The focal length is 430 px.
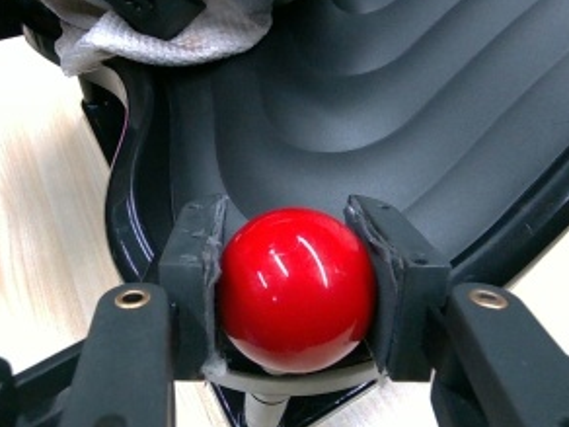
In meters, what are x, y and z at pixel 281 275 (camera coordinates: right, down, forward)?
(-0.001, 0.012, 0.081)

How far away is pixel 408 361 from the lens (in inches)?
3.19

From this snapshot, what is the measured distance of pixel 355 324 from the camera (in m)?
0.08

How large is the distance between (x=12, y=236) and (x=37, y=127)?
0.10 metres

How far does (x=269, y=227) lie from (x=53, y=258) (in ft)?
0.65

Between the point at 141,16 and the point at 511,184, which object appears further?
the point at 141,16

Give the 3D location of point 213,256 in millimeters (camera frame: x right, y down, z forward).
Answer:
(-14, 8, 82)

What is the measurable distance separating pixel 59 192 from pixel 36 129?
0.222 feet

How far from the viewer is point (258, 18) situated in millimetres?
182

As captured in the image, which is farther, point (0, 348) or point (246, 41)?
point (0, 348)

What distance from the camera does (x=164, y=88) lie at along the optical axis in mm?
179

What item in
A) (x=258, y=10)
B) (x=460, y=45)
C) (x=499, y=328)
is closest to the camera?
(x=499, y=328)

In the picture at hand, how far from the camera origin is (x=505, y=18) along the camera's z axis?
15.5cm

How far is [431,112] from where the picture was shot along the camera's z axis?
15.1 cm

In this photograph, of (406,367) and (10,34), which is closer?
(406,367)

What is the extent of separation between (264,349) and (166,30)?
0.473 feet

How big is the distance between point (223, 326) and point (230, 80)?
12.3 centimetres

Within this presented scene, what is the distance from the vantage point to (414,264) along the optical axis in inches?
3.01

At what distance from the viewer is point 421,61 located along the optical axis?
0.16 metres

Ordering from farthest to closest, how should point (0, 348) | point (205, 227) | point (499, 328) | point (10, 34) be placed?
point (10, 34), point (0, 348), point (205, 227), point (499, 328)

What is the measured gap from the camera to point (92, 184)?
0.27m

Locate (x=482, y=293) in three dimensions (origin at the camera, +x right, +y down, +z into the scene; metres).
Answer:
(0.033, 0.013, 0.074)

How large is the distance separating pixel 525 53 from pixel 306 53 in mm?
78
